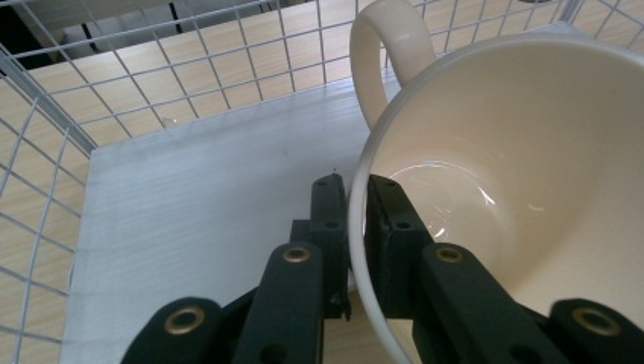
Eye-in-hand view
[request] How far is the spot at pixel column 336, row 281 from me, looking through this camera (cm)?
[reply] ~7.9cm
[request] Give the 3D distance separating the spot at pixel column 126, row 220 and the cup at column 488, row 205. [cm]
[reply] ~20.4cm
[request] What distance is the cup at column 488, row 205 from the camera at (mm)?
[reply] ~163mm
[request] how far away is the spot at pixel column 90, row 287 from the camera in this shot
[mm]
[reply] ~176mm
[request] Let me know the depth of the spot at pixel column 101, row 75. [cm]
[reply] ~31.2cm
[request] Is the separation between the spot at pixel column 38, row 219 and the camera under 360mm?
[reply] Yes
